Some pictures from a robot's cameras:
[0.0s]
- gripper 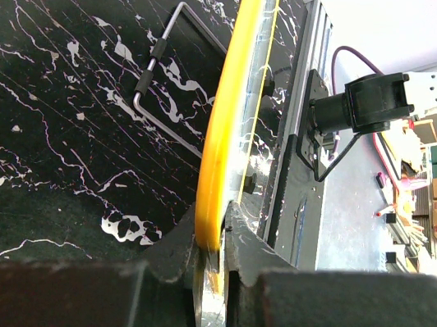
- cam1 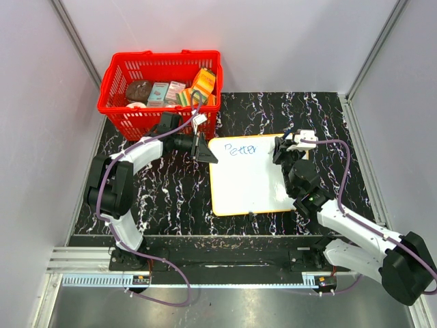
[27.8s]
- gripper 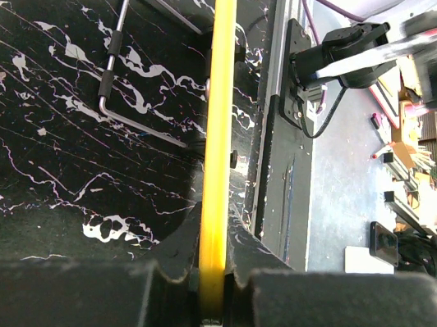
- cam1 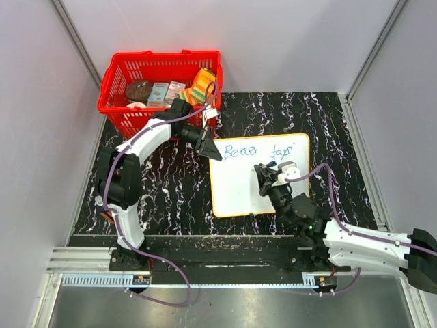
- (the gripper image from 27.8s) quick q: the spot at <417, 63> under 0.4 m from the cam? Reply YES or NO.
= YES
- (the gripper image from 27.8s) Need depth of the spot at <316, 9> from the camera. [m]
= 0.67
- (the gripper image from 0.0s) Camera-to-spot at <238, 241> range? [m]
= 0.10
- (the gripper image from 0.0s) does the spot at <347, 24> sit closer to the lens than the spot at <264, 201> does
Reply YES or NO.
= NO
